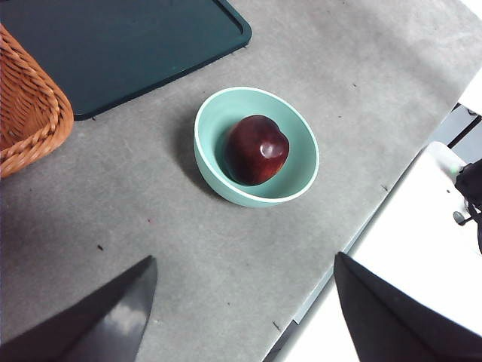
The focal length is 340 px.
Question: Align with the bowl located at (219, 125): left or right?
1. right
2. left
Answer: 2

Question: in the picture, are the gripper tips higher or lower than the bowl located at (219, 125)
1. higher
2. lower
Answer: 2

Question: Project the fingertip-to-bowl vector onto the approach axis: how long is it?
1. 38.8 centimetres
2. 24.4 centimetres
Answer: 2

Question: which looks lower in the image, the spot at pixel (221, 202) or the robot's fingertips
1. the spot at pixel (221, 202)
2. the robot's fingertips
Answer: 2

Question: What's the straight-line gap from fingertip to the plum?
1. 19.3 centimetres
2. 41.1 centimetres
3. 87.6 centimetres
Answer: 1

